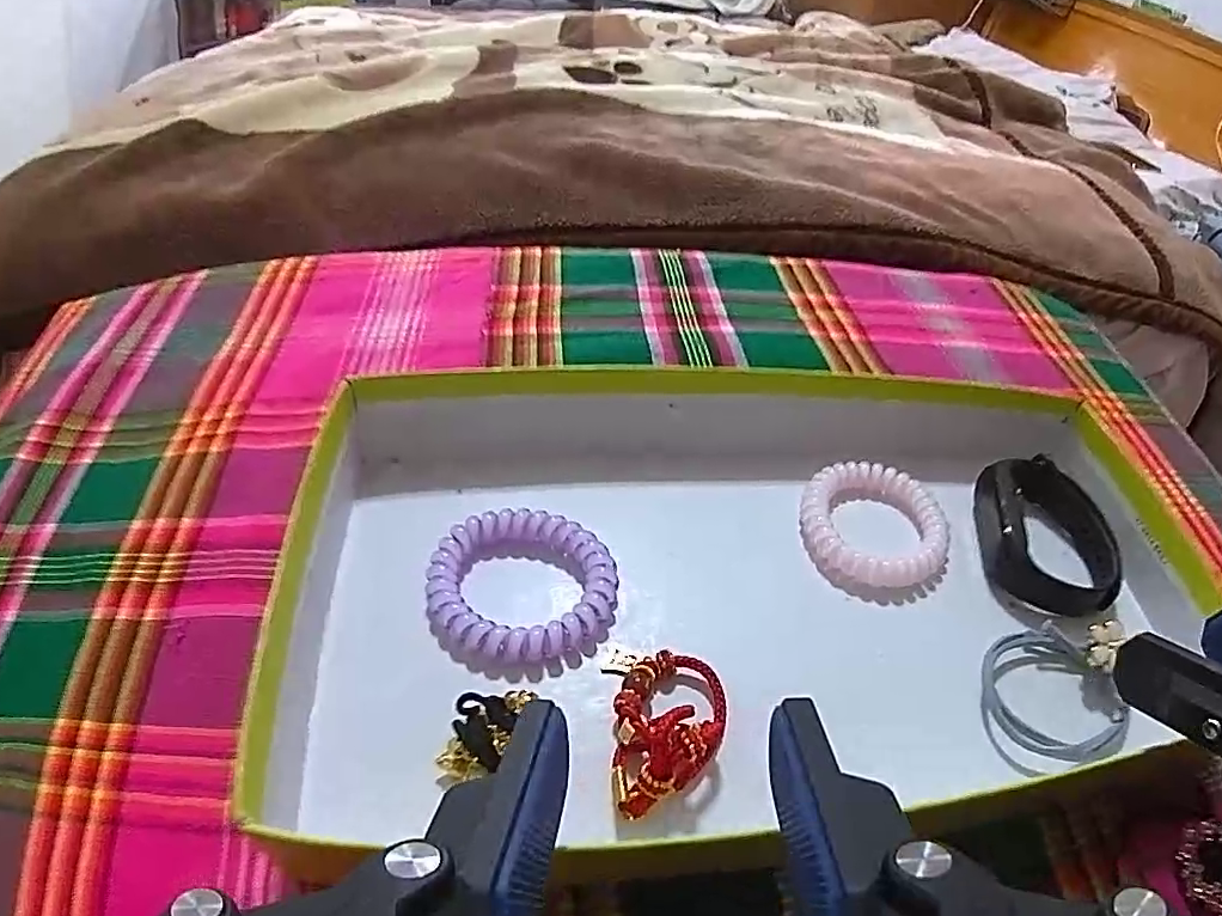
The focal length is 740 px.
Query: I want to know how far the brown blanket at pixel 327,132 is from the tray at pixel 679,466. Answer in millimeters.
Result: My estimate is 615 millimeters.
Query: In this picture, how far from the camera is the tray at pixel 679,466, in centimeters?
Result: 24.8 centimeters from the camera.
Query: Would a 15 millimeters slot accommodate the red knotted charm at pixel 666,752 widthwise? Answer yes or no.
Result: No.
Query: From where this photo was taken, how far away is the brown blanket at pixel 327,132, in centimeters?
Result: Roughly 59.3 centimeters.
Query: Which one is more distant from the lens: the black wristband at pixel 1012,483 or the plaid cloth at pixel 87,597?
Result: the black wristband
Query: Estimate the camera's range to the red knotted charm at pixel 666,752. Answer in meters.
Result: I'd say 0.168 meters.
